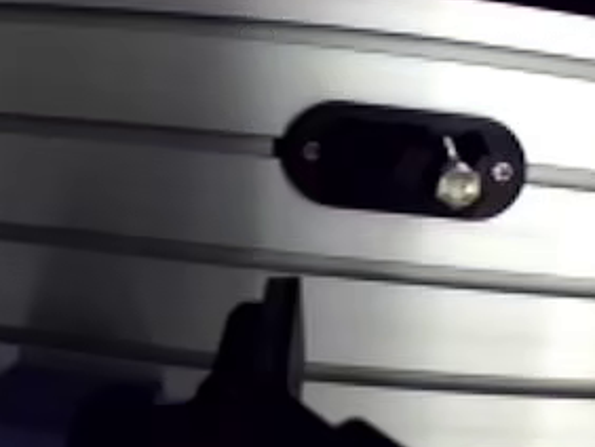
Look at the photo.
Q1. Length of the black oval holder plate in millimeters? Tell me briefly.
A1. Looks like 107 mm.

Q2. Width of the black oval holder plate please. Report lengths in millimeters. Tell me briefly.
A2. 43 mm

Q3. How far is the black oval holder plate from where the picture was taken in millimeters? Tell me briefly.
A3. The camera is 341 mm from the black oval holder plate.

